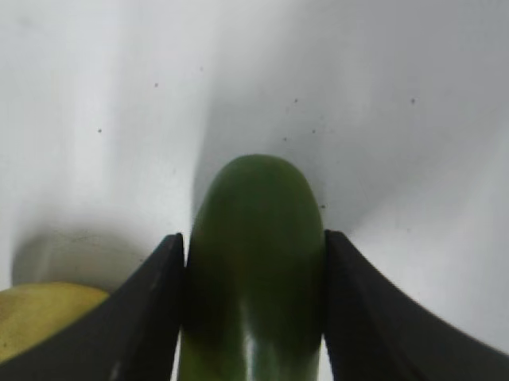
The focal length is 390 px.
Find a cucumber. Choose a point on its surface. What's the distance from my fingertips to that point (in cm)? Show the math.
Where the fingertips would meet: pixel (252, 257), depth ≈ 12.1 cm
Cucumber: pixel (253, 323), depth ≈ 9.6 cm
Ahead = object depth − fingertip depth = 9.6 − 12.1 = -2.5 cm
Right of the fingertips ≈ 0.0 cm
Down from the fingertips ≈ 1.1 cm
Total distance = √(ahead² + right² + down²) = √((-2.5)² + 0.0² + 1.1²) = 2.7 cm
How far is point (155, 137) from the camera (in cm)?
13.5
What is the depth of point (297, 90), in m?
0.12
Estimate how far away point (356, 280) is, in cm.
8.8
